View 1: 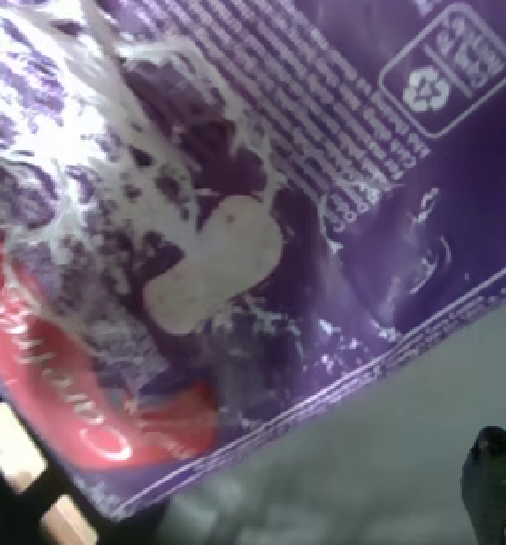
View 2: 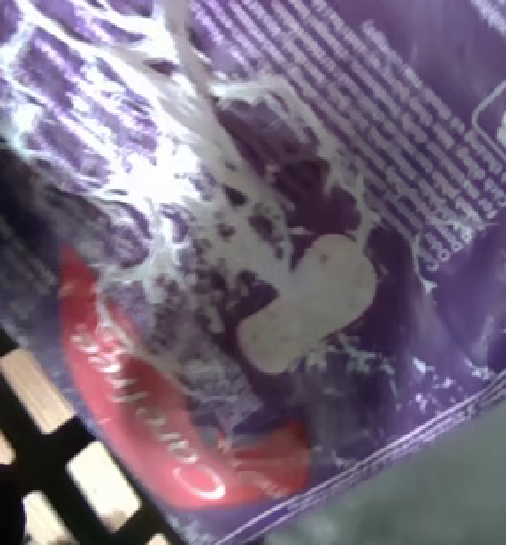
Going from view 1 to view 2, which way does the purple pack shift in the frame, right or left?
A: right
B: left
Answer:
A
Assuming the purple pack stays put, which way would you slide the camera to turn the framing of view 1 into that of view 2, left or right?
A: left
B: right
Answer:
A
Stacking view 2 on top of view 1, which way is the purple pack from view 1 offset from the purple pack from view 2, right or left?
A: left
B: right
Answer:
A
